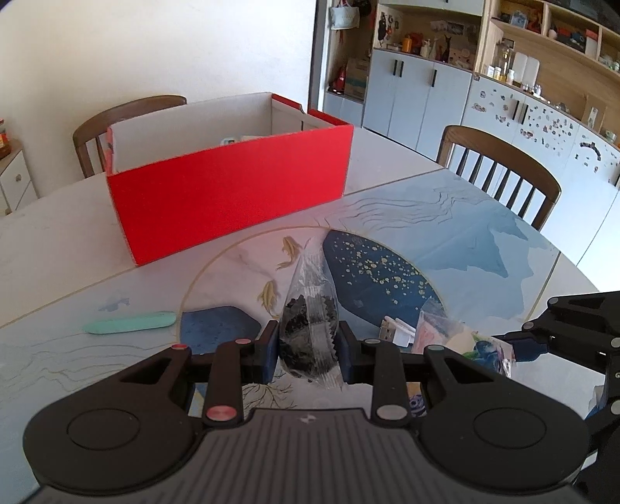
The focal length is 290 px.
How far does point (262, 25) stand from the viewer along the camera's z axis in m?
0.896

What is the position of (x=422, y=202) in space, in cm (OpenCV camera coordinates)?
(17.6, -8.5, 41.0)

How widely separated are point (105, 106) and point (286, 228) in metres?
0.985

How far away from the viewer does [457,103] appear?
5.489 ft

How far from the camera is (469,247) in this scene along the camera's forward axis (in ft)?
1.106

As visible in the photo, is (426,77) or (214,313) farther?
(426,77)

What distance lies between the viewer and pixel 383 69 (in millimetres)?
2059

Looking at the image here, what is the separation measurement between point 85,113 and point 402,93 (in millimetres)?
2222

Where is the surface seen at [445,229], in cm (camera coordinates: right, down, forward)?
(18.9, -3.9, 36.3)

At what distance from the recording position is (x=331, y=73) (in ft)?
8.583

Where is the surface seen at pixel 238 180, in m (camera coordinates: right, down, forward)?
(-0.068, -0.078, 0.278)

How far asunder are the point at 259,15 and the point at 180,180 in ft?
3.625

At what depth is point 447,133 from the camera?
0.815m

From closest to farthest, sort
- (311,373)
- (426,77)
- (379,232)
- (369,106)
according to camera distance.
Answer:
1. (311,373)
2. (379,232)
3. (426,77)
4. (369,106)

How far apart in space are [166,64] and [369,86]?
2010mm

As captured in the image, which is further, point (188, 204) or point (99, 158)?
point (99, 158)

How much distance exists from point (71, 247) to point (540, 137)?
2.159m

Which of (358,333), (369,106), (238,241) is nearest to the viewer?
(358,333)

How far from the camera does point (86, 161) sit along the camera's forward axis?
0.736 meters

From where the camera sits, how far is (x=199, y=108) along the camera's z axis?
38.4 cm

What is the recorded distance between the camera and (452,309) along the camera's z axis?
26.0 cm

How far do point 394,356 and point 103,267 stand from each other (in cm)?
30.8

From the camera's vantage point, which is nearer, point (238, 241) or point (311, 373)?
point (311, 373)
